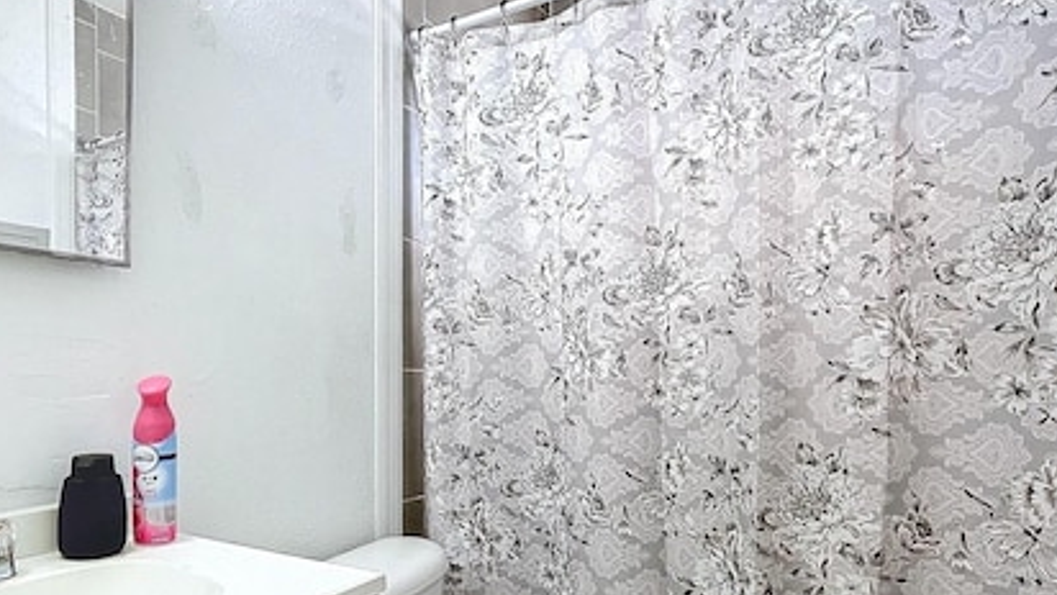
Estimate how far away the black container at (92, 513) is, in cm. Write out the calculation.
Edges: (92, 453), (92, 560)
True size ≈ 13.4 cm
Size in pixels = 560 - 453 = 107 px
Focal length ≈ 700 px
Distance from the camera = focal length * true size / size in pixels = 700 * 13.4 / 107 = 87.7 cm
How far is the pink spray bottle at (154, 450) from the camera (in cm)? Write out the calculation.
Edges: (155, 374), (154, 545)
True size ≈ 23.1 cm
Size in pixels = sqrt((155 - 154)^2 + (545 - 374)^2) = 171 px
Distance from the camera = focal length * true size / size in pixels = 700 * 23.1 / 171 = 94.6 cm
